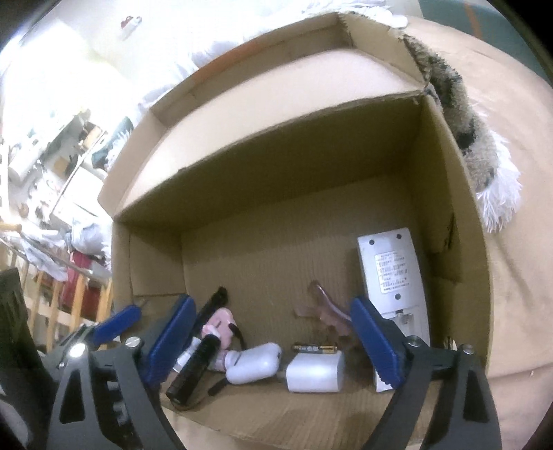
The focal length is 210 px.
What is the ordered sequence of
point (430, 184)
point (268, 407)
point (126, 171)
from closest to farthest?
1. point (430, 184)
2. point (268, 407)
3. point (126, 171)

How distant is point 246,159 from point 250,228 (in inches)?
4.10

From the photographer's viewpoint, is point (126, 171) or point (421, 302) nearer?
point (421, 302)

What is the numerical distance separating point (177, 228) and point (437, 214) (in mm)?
260

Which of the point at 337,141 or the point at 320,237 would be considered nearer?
the point at 337,141

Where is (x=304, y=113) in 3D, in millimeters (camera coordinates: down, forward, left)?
(-66, 96, -15)

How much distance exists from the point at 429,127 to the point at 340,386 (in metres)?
0.186

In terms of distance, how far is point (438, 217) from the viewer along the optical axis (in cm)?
10.6

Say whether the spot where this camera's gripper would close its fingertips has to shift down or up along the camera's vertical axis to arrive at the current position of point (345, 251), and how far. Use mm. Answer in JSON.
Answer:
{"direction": "up", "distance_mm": 27}

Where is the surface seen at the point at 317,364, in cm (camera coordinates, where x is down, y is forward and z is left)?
(9.7, 14.4, -3.3)

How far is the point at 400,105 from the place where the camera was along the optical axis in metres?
0.080

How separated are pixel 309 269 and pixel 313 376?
94 mm

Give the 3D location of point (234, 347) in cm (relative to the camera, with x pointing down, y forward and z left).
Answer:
(11.8, 21.0, 4.4)

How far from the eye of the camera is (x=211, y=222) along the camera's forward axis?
244 millimetres

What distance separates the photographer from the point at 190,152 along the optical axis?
138mm

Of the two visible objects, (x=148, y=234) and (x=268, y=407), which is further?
(x=148, y=234)

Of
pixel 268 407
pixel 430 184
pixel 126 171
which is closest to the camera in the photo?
pixel 430 184

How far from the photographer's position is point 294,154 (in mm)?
128

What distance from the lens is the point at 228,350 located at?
0.209m

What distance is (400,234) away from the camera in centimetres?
14.3

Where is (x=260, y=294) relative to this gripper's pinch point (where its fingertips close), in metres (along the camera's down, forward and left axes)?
(0.018, 0.078, 0.015)

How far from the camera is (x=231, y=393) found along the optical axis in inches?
6.00

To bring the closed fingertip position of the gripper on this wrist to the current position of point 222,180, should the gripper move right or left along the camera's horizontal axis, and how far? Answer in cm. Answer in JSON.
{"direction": "left", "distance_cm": 4.0}

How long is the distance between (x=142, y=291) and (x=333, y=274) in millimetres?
197

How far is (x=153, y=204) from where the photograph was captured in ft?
0.535

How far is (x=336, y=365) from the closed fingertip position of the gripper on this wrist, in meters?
0.074

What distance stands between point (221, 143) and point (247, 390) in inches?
7.87
